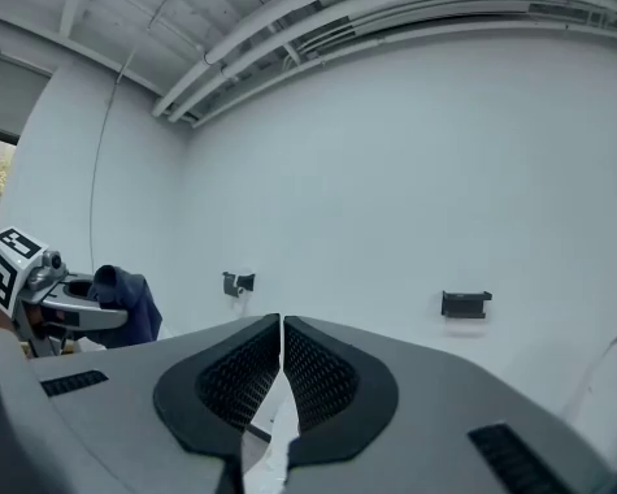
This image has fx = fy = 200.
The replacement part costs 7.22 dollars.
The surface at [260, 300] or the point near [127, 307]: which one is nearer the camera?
The point near [127, 307].
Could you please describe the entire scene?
A grey gripper with black, textured fingers fills the lower part of the view, and a second device bearing black-and-white markers appears at the left beside a dark blue, fabric-like item. Behind them are plain white walls with two small dark fixtures mounted on them. Exposed pipes run along the ceiling above.
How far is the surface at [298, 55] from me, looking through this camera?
96.5 cm.
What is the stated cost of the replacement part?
The replacement part costs 7.22 dollars.
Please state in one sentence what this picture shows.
The picture shows a close view of a grey and black gripper in a white-walled room, with another similar device holding or touching dark blue fabric at the left.
